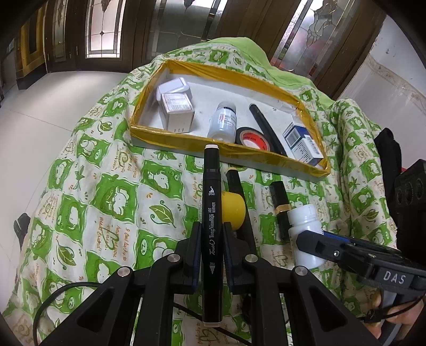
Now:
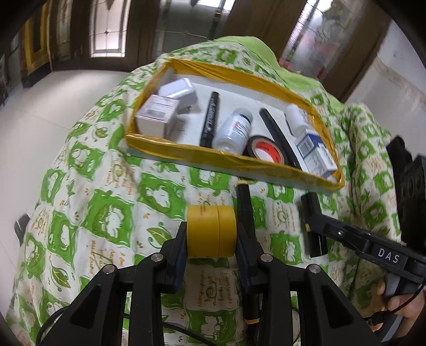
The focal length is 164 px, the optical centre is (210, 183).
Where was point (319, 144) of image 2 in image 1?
[305, 135]
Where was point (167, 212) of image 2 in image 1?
[166, 192]
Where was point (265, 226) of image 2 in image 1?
[255, 208]
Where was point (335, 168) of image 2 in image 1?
[321, 156]
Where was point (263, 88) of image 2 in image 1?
[253, 86]
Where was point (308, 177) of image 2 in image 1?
[294, 164]
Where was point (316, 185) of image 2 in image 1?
[303, 172]
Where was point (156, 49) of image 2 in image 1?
[151, 49]
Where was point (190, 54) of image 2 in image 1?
[185, 55]
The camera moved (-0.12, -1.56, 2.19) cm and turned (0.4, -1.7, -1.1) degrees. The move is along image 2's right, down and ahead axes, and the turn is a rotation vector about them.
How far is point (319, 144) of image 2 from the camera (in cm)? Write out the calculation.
In image 1: (305, 135)
Lens distortion: too large to triangulate
Estimated depth ≈ 21.2 cm
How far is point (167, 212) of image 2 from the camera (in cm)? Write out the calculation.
In image 1: (166, 192)
Lens distortion: small
With the camera's turn undone = (166, 192) rotated by (-0.4, 1.7, 1.1) degrees = (171, 192)
Parallax in y = 192 − 212 = -20 px
Pixels from centre = 192 − 183 = 9 px
Depth = (focal length × move down − pixels from centre × move ahead) ÷ parallax = (164 × (-1.56) − 9 × 2.19) ÷ (-20) = (-255.84 − 19.71) ÷ (-20) = -275.55 ÷ (-20) = 13.8 cm
